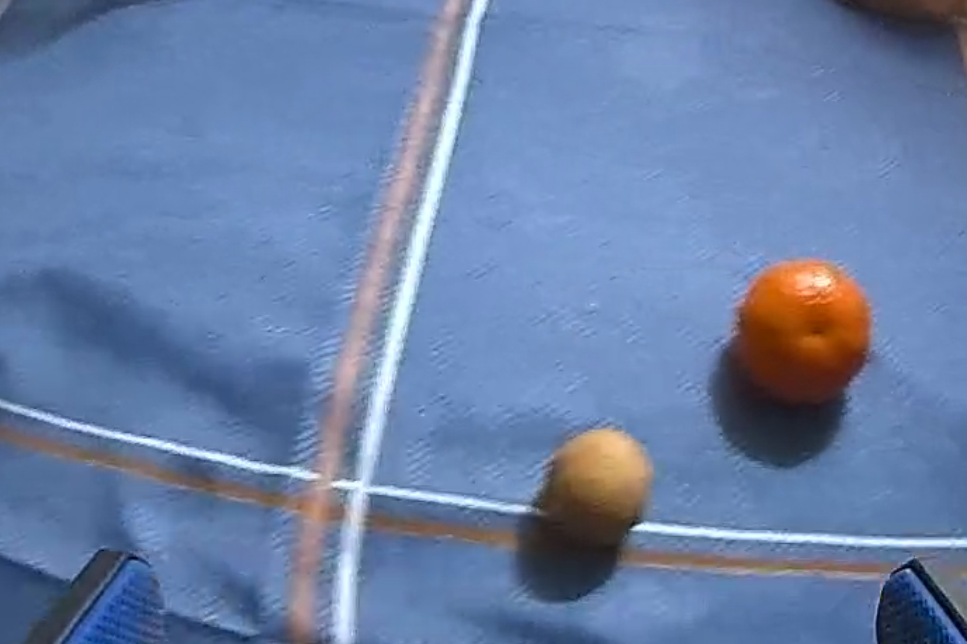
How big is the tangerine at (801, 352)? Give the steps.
Real size ≈ 3.7 cm
Edge pixels: (801, 260), (801, 404)
Size in the image = 404 − 260 = 144 px
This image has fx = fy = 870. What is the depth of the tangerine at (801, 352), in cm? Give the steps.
Distance = focal length × real size / size in the image = 870 × 3.7 / 144 = 22.4 cm
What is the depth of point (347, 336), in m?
0.23
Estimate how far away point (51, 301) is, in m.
0.23
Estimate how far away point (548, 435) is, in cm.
22.0
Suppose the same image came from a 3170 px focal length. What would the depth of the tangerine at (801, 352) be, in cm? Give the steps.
Distance = focal length × real size / size in the image = 3170 × 3.7 / 144 = 81.5 cm
